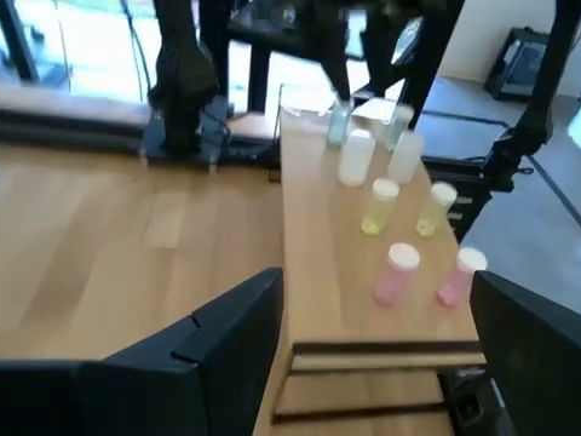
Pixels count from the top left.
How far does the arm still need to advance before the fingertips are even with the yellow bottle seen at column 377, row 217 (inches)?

11.3 in

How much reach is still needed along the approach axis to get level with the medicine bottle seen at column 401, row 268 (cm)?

19.4 cm

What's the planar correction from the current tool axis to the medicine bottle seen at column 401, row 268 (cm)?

3.6 cm right; 9.1 cm down

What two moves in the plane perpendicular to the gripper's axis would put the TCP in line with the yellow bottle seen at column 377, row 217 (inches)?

0.9 in right; 3.1 in down

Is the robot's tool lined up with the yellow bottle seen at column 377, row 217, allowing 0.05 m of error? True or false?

false

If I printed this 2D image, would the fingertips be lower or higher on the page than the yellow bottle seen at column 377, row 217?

lower

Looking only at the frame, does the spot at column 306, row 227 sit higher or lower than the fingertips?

higher

